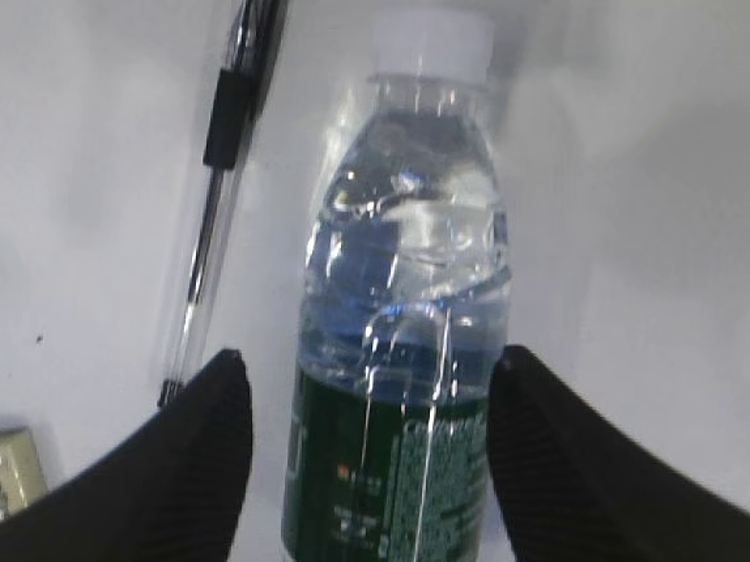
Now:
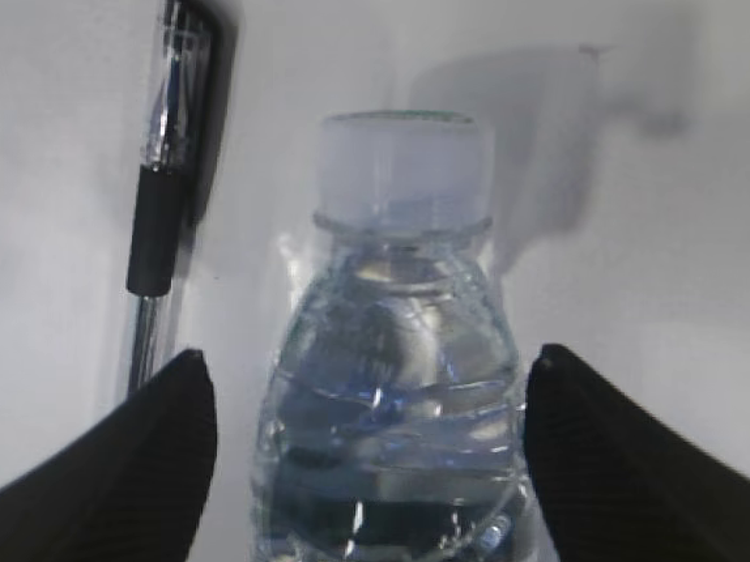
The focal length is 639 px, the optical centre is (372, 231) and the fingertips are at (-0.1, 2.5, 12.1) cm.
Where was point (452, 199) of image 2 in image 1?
[465, 61]
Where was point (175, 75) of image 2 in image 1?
[250, 1]
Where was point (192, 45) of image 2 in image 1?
out of view
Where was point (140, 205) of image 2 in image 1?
[217, 99]
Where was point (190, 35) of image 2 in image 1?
out of view
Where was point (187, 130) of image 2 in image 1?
[255, 43]
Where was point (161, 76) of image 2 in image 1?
[240, 0]
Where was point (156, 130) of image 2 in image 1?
[234, 40]
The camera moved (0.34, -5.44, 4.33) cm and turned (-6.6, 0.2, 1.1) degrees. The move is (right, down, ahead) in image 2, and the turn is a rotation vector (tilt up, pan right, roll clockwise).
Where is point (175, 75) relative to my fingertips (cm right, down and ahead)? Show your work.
In image 1: (250, 1)
Lens distortion: small
Corrected for the turn = (250, 1) rotated by (6.6, -0.2, -1.1) degrees = (236, -84)
Shift in y = -84 - 75 = -159 px
Pixels from centre = -84 - 231 = -315 px
Depth = (focal length * move down - pixels from centre * move ahead) / shift = (639 * (-5.44) - (-315) * 4.33) / (-159) = (-3476.16 - (-1363.95)) / (-159) = -2112.21 / (-159) = 13.3 cm
Right of the camera = (x - centre x) * depth / focal length = (175 - 372) * 13.3 / 639 = -4.1 cm
Down from the camera = (y - centre y) * depth / focal length = (75 - 231) * 13.3 / 639 = -3.2 cm
Offset = (right, down, depth) - fingertips = (-4.1, -3.2, 13.3) - (-0.1, 2.5, 12.1) = (-4.0, -5.7, 1.2) cm
Between the fingers? no
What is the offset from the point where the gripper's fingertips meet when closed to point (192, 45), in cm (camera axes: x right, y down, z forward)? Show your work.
In image 1: out of view, so can't triangulate
Depth by eye ~ 13.3 cm
Right of the camera = (x - centre x) * depth / focal length = (192 - 372) * 13.3 / 639 = -3.7 cm
Down from the camera = (y - centre y) * depth / focal length = (45 - 231) * 13.3 / 639 = -3.9 cm
Offset = (right, down, depth) - fingertips = (-3.7, -3.9, 13.3) - (-0.1, 2.5, 12.1) = (-3.6, -6.4, 1.2) cm
Between the fingers? no
